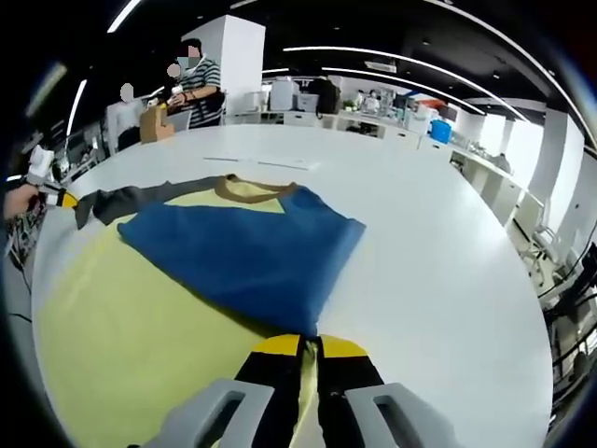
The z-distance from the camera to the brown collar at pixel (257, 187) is 27.8 cm.
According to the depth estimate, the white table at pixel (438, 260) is 18.6 cm from the camera.
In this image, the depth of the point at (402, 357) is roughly 11.0 cm.
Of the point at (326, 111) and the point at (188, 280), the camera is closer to the point at (188, 280).
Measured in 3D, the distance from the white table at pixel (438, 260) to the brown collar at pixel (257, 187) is 26.0 cm.
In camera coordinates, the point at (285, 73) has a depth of 396.5 cm.
